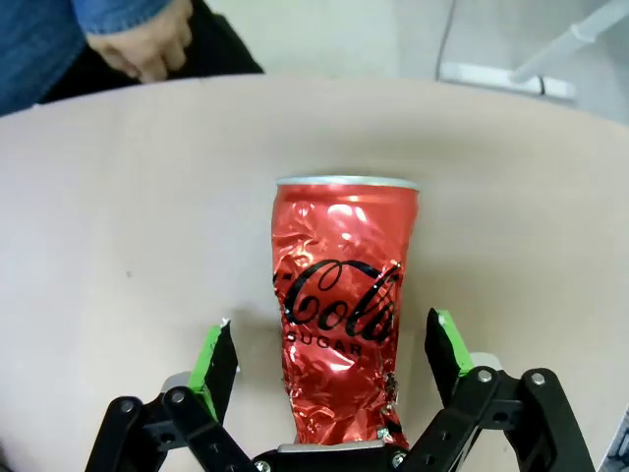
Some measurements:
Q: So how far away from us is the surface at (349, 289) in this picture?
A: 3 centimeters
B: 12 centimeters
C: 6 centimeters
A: B
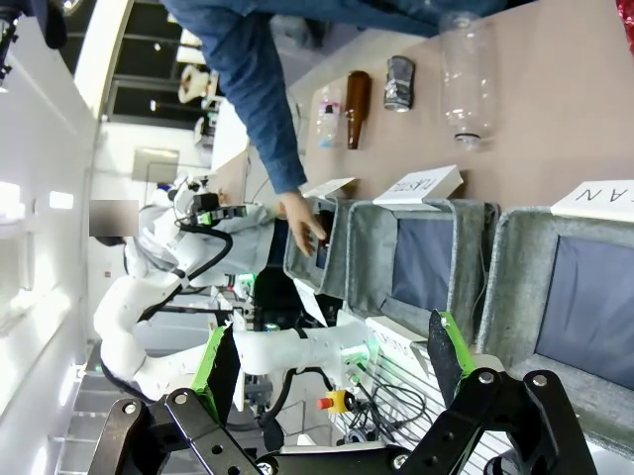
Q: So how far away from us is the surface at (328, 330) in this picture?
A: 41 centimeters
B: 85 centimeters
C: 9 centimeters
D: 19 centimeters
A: B
